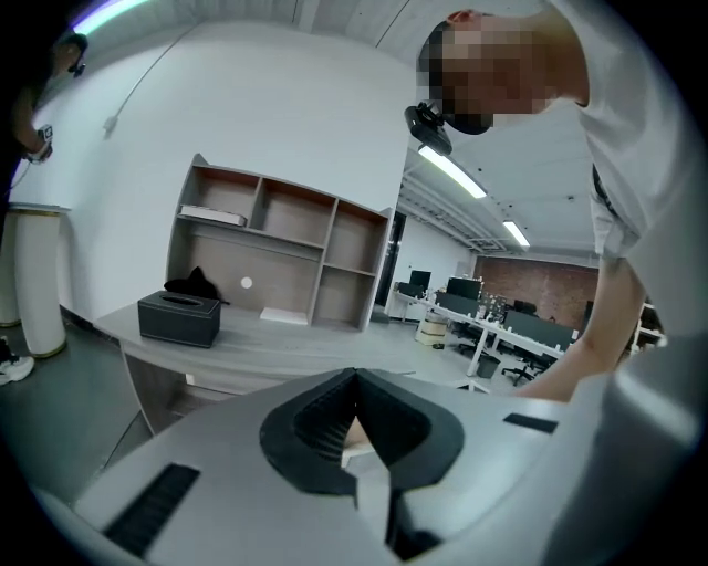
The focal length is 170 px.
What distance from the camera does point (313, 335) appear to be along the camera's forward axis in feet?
2.006

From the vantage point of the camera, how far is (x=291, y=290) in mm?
768

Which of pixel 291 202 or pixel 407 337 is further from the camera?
pixel 407 337

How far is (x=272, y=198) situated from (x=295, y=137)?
0.350 meters

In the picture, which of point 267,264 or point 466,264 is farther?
point 466,264

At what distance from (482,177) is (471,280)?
1.720 m

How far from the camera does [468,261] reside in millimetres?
4938

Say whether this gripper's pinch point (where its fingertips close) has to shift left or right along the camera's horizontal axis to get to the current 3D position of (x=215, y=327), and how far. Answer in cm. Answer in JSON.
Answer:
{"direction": "left", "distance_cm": 39.7}

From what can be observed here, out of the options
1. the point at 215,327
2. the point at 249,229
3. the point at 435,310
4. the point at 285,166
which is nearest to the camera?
the point at 215,327

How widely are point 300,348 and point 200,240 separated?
66.1 centimetres

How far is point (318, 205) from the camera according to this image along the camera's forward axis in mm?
748

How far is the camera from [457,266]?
15.808ft

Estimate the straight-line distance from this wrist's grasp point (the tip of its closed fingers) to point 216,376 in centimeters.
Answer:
36.9

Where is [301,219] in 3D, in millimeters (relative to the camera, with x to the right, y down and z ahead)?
(-244, -309, 736)

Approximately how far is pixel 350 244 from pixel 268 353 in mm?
613

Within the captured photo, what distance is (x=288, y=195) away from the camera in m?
0.685

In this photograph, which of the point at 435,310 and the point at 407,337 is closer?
the point at 435,310

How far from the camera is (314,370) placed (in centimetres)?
39.7

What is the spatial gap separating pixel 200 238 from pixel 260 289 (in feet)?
1.208

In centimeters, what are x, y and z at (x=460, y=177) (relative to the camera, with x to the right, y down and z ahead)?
(137.0, -137.4, 169.0)

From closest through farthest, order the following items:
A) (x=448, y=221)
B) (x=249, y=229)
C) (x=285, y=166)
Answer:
(x=249, y=229)
(x=285, y=166)
(x=448, y=221)

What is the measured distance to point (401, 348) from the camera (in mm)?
2653

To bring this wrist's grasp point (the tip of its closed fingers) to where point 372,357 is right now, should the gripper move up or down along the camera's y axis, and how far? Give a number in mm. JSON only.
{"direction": "down", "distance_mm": 197}

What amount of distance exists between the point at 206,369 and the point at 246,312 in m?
0.405

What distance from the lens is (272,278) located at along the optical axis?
72.9 cm

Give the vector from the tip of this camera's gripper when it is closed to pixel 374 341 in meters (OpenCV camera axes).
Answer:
(0.083, 0.190, 0.585)

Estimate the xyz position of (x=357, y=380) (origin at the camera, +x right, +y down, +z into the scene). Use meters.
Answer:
(0.003, 0.063, 0.100)
